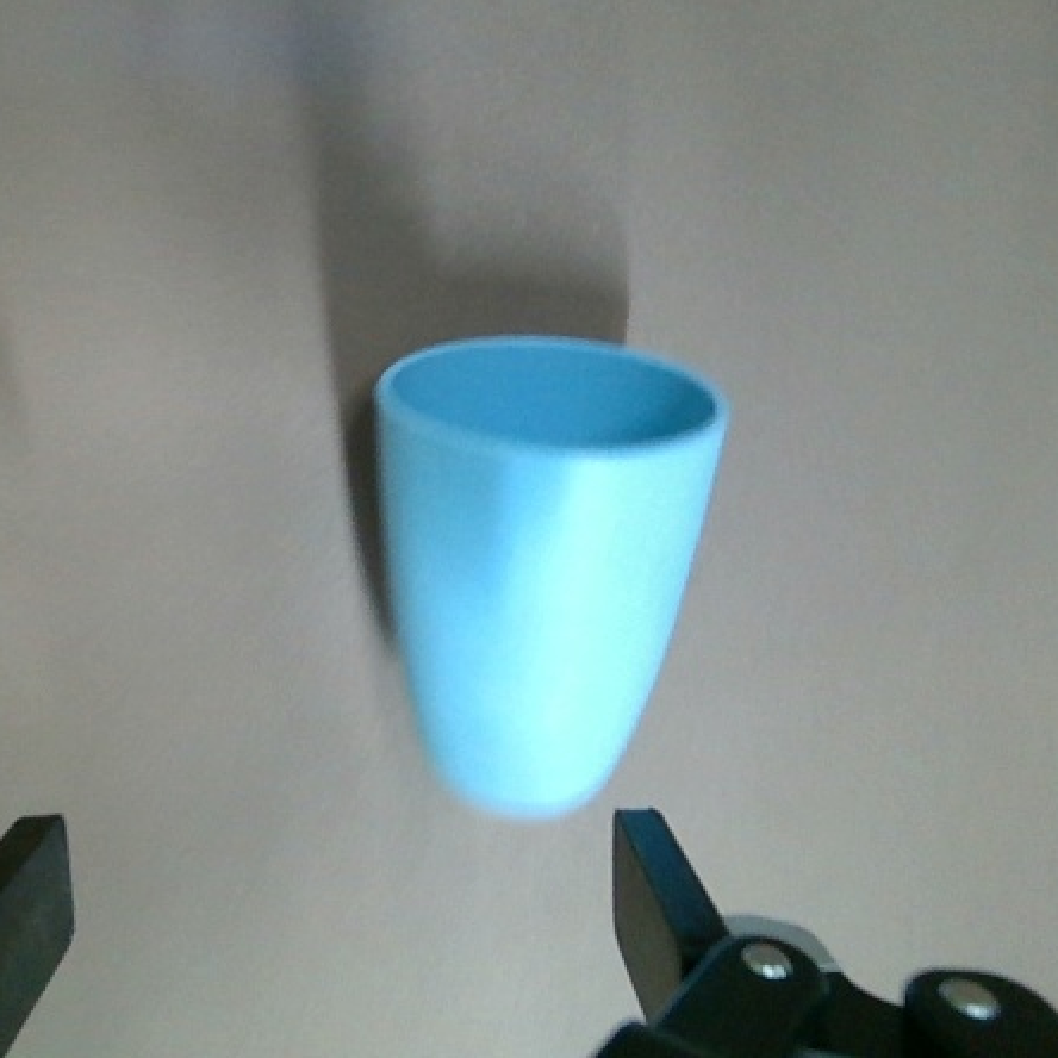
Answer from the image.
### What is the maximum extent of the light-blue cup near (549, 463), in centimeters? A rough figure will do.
That's around 12 cm.

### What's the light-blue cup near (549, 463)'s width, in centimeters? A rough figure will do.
7 cm or so.

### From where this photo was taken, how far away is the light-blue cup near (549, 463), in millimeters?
Close to 182 mm.

